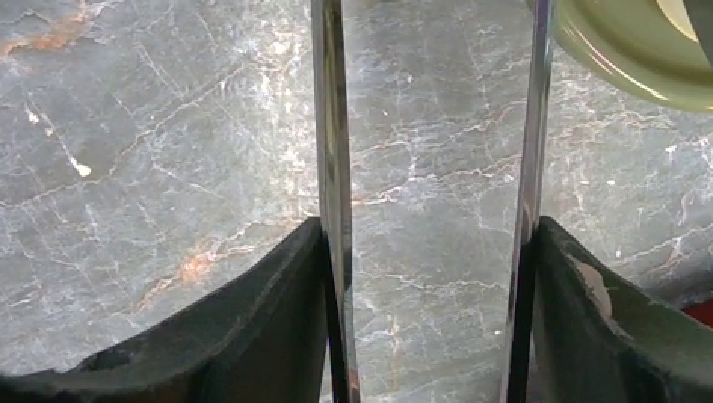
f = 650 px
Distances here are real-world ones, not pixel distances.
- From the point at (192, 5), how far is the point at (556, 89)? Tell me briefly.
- 13.3 cm
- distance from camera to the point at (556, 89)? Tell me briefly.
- Its depth is about 23.4 cm.
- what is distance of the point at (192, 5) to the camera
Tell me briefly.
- About 22.9 cm.
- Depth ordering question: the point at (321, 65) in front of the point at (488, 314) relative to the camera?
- yes
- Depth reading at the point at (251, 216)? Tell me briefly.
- Maybe 26.3 cm.
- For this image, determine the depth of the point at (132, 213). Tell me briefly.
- It's 26.5 cm away.
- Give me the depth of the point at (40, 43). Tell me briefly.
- Roughly 23.8 cm.
